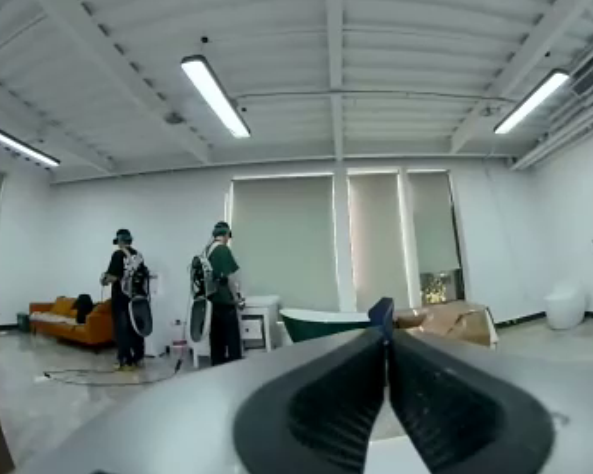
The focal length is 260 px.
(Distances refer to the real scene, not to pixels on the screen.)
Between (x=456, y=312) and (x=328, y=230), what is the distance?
223.3cm

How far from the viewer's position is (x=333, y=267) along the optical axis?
3.79 meters

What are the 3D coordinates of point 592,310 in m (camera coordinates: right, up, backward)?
(3.839, -1.237, -2.011)

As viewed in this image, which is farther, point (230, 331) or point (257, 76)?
point (230, 331)

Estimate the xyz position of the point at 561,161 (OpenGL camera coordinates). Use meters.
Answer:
(3.771, 1.045, -2.354)

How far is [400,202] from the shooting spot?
145.05 inches

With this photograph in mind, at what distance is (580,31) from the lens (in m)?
0.89

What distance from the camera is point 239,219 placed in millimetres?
4124

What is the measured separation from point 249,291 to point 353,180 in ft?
7.45

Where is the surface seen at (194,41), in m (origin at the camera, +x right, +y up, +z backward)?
(-0.977, 1.570, -1.915)

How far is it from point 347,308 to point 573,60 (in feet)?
13.66

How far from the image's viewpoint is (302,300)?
12.524ft

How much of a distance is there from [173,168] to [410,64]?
3633 millimetres

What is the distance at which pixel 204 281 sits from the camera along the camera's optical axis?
3.05 m

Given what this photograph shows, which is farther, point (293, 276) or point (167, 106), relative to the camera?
point (293, 276)

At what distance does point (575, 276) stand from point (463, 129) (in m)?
2.81

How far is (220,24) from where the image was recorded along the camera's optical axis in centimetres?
173.6

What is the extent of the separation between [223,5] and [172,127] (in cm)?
170.3

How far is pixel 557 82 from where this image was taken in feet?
4.12

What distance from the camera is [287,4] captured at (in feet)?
4.98

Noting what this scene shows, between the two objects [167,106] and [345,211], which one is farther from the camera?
[345,211]
